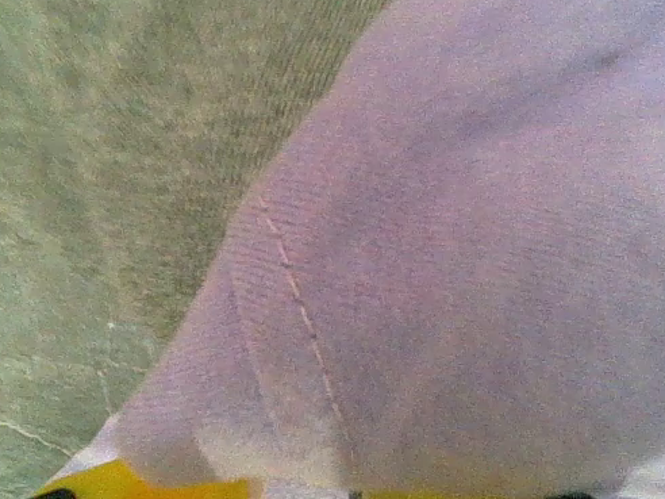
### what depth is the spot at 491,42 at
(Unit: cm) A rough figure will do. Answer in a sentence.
Seen from the camera, the spot at 491,42 lies at a depth of 10 cm.

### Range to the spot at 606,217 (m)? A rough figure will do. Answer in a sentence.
The spot at 606,217 lies at roughly 0.09 m from the camera.

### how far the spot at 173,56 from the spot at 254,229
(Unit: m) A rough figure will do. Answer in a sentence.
The straight-line distance between the spot at 173,56 and the spot at 254,229 is 0.05 m.

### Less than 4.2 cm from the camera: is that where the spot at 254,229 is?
No.

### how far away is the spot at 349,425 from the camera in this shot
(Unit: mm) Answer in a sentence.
In this image, the depth of the spot at 349,425 is roughly 81 mm.

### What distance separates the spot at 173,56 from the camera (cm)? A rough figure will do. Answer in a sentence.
The z-distance from the camera to the spot at 173,56 is 11 cm.

